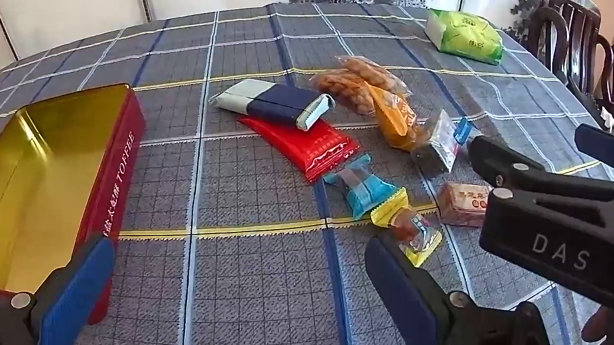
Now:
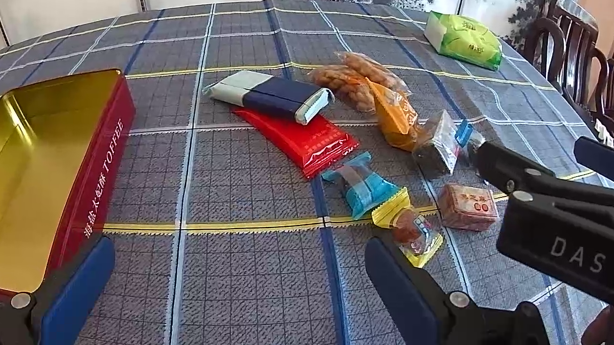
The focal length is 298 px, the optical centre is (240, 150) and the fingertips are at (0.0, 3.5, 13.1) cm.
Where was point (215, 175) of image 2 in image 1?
[222, 182]
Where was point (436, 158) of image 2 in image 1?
[434, 157]
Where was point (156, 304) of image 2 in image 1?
[170, 304]
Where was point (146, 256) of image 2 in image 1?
[160, 260]
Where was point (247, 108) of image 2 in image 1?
[251, 116]
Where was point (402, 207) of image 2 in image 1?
[400, 207]
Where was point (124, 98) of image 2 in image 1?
[134, 111]
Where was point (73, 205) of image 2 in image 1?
[89, 215]
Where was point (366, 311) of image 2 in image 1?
[366, 307]
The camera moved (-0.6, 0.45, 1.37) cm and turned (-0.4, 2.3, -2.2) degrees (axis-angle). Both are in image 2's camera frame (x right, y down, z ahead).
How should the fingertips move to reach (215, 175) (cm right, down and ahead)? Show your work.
In image 1: (222, 182)
Lens distortion: small
With the camera's turn undone = (222, 182) rotated by (0.4, -2.3, 2.2) degrees = (209, 179)
Disparity in x = 209 - 215 = -6 px, too small to triangulate
Estimated depth ≈ 24.5 cm
Right of the camera = (x - centre x) * depth / focal length = (215 - 240) * 24.5 / 298 = -2.1 cm
Down from the camera = (y - centre y) * depth / focal length = (175 - 150) * 24.5 / 298 = 2.1 cm
Offset = (right, down, depth) - fingertips = (-2.1, 2.1, 24.5) - (0.0, 3.5, 13.1) = (-2.1, -1.4, 11.4) cm
Between the fingers? no
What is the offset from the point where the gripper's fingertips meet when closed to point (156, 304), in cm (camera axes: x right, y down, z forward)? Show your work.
In image 1: (170, 304)
Lens distortion: too large to triangulate
Estimated depth ≈ 17.0 cm
Right of the camera ≈ -5.4 cm
Down from the camera ≈ 10.0 cm
Offset = (right, down, depth) - fingertips = (-5.4, 10.0, 17.0) - (0.0, 3.5, 13.1) = (-5.4, 6.5, 3.9) cm
Between the fingers? no
